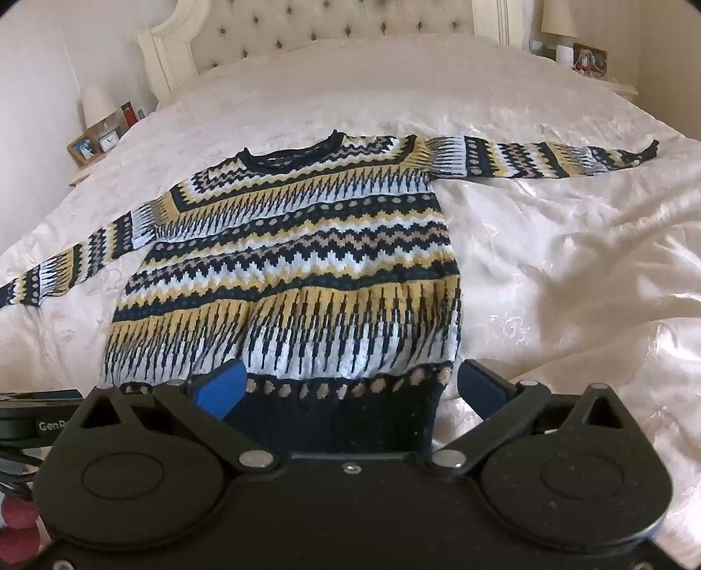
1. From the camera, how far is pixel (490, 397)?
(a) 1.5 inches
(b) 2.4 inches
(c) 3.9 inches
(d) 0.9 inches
(c) 3.9 inches
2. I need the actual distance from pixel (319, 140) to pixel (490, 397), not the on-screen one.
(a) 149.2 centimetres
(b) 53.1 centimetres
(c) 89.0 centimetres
(b) 53.1 centimetres
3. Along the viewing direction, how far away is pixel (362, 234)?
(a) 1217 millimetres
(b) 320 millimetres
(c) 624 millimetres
(b) 320 millimetres
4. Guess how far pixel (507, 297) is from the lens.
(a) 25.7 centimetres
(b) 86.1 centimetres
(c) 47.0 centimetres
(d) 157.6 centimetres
(a) 25.7 centimetres
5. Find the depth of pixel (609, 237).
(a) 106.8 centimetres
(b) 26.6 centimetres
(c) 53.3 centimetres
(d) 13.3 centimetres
(b) 26.6 centimetres
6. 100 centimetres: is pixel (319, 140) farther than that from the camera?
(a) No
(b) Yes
(a) No
